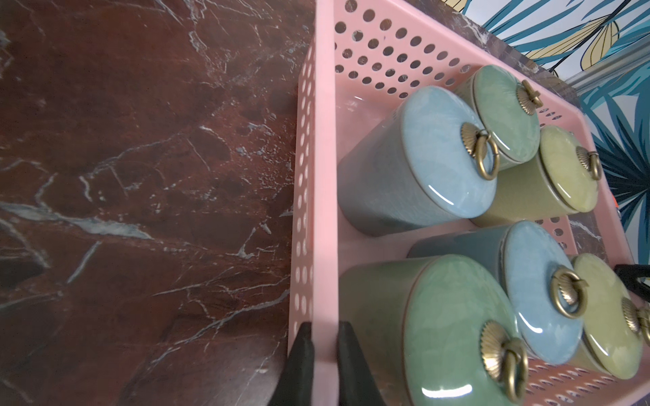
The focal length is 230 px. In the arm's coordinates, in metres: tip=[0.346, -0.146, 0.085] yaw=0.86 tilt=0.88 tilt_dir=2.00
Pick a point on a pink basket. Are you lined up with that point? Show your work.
Pink basket: at (391, 51)
Where the gripper would land, going straight down: (278, 310)
Error right in the image ≈ 0.067 m
Error up in the image ≈ 0.186 m
Image right, in the arm's axes = (cos(yaw), sin(yaw)) = (cos(0.86), sin(0.86)) = (0.652, 0.758)
Image up, in the arm's axes = (-sin(yaw), cos(yaw)) = (-0.758, 0.652)
Move = error right × image right + error up × image up = 0.067 × (0.652, 0.758) + 0.186 × (-0.758, 0.652) = (-0.097, 0.172) m
Goal = tip + move = (0.346, -0.146) + (-0.097, 0.172) = (0.249, 0.026) m
Distance to move = √((-0.097)² + 0.172²) = 0.197 m
Lined up (within 0.02 m)? 0.197 ≥ 0.02, so no
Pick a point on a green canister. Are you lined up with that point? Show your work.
Green canister: at (549, 186)
Where the gripper would land, going straight down: (278, 310)
Error right in the image ≈ 0.202 m
Error up in the image ≈ 0.087 m
Image right, in the arm's axes = (cos(yaw), sin(yaw)) = (cos(0.86), sin(0.86)) = (0.652, 0.758)
Image up, in the arm's axes = (-sin(yaw), cos(yaw)) = (-0.758, 0.652)
Move = error right × image right + error up × image up = 0.202 × (0.652, 0.758) + 0.087 × (-0.758, 0.652) = (0.066, 0.210) m
Goal = tip + move = (0.346, -0.146) + (0.066, 0.210) = (0.412, 0.064) m
Distance to move = √(0.066² + 0.210²) = 0.220 m
Lined up (within 0.02 m)? 0.220 ≥ 0.02, so no
